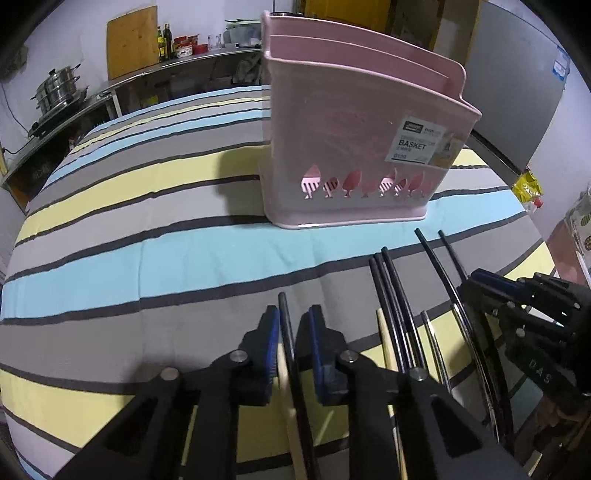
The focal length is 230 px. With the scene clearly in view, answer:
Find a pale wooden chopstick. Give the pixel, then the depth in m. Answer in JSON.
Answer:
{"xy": [283, 366], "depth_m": 0.107}

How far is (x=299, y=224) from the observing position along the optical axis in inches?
6.41

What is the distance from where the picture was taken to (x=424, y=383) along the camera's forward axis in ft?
0.199

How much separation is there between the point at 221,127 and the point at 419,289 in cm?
26.7

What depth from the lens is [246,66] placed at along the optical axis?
1.089 m

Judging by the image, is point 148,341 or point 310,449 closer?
point 310,449

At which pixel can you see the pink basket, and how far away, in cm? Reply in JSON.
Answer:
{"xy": [355, 148], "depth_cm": 12.1}

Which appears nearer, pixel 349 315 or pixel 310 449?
pixel 310 449

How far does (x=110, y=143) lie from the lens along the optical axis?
0.742 ft

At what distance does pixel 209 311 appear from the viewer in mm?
124

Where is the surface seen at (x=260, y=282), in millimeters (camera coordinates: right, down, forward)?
(-20, 17, 137)

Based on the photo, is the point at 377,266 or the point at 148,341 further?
the point at 377,266

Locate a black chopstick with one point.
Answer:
(283,314)

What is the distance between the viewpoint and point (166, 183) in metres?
0.179

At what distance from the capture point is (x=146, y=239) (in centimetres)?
14.6

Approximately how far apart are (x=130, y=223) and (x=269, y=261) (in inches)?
4.83

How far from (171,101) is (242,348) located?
0.507 m

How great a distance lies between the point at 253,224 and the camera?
0.160m

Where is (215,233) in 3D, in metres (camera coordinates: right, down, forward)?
(-0.054, -0.014, 0.153)

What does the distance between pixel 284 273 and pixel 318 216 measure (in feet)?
0.170

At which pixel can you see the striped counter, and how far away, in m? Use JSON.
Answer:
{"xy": [148, 259], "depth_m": 0.137}
